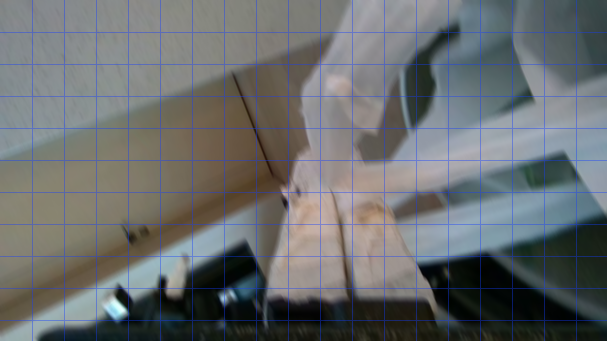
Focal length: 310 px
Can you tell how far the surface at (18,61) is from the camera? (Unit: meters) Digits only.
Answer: 0.40
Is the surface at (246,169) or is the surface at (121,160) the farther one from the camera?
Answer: surface at (246,169)
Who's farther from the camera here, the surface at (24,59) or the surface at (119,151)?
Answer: surface at (119,151)
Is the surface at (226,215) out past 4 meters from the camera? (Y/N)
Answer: N
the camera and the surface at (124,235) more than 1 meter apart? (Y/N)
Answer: Y
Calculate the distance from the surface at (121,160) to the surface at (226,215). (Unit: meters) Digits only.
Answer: 0.75
